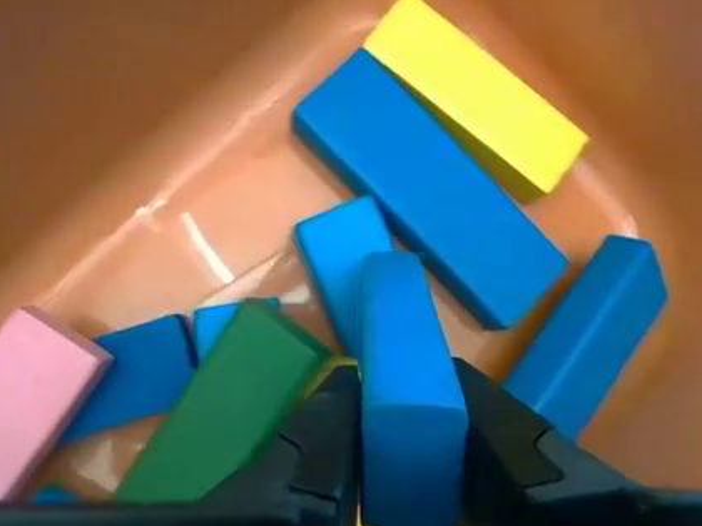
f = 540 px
Should a gripper that must stay clear of the blue bar at 366,126 avoid moving left from the small yellow block at 515,132, as seen by the camera?
a) yes
b) no
a)

From the camera, which is not to the left of the other, the green bar at 261,364 or the small yellow block at 515,132?
a) the small yellow block
b) the green bar
a)

